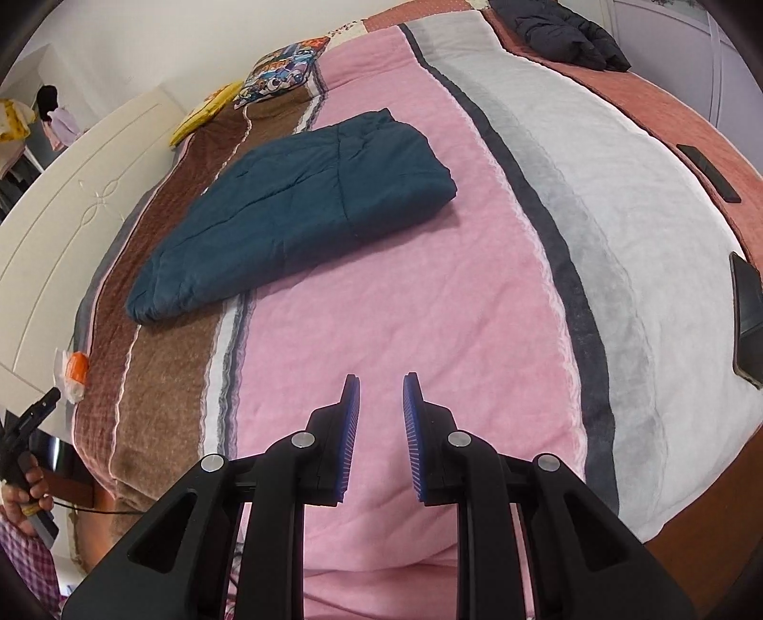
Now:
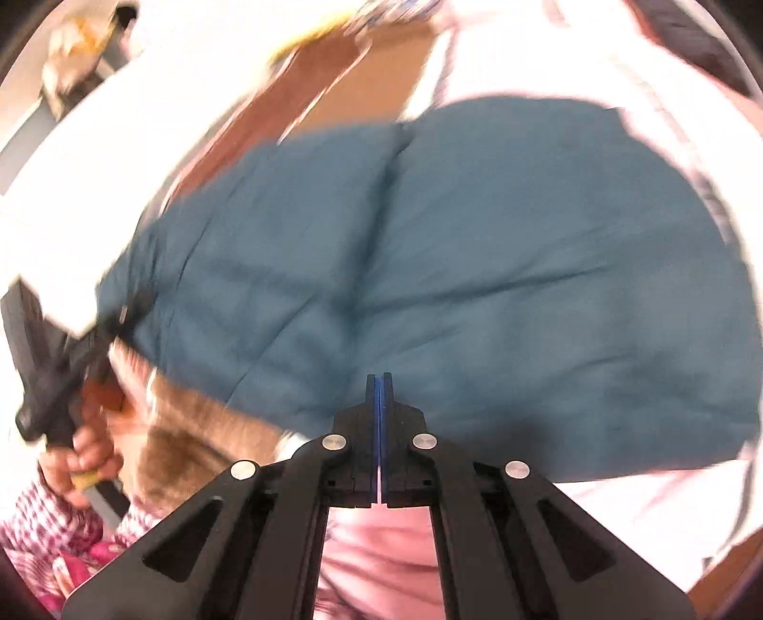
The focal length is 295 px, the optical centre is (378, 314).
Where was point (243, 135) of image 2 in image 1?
[150, 231]
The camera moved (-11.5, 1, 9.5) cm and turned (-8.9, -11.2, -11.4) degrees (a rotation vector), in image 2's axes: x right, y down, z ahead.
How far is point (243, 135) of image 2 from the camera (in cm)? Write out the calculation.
In image 1: (150, 231)
Lens distortion: too large to triangulate
Depth by eye ≈ 64.1 cm
